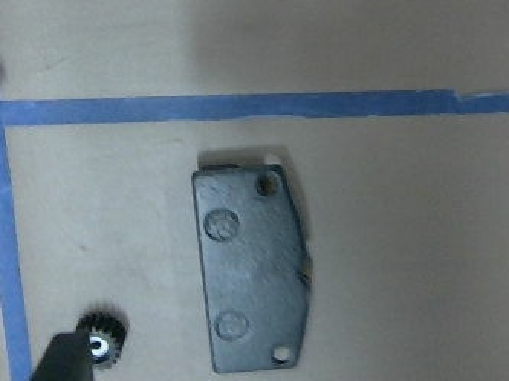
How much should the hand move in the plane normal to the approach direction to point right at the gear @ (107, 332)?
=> 2.8 in left and 2.2 in down
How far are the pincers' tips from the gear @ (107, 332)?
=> 5.9 in
